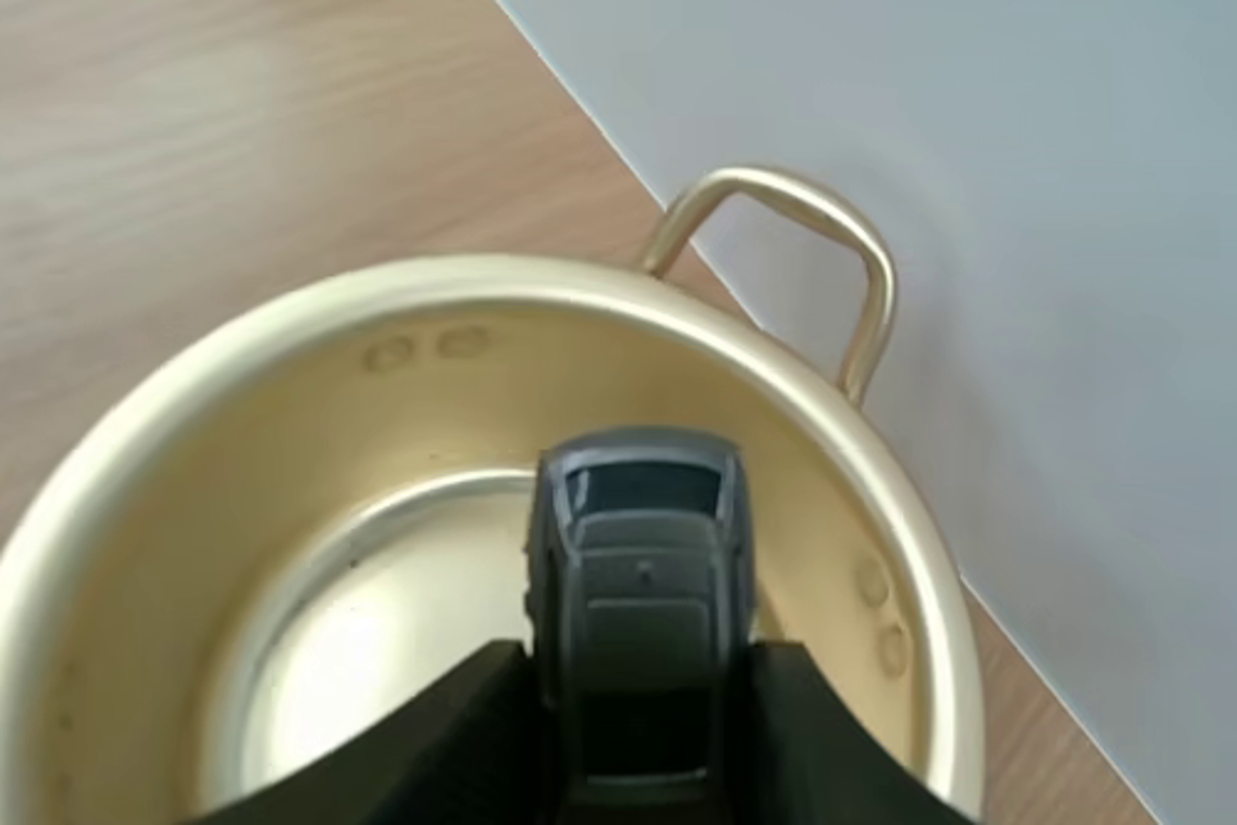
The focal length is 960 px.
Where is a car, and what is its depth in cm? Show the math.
Location: (643, 670)
Edge pixels: (543, 711), (728, 706)
Size in pixels = sqrt((728 - 543)^2 + (711 - 706)^2) = 185 px
True size: about 2.2 cm
Depth = focal length * true size / size in pixels = 960 * 2.2 / 185 = 11.4 cm
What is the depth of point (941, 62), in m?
0.19
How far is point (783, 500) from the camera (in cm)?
19.0
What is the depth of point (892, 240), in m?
0.23
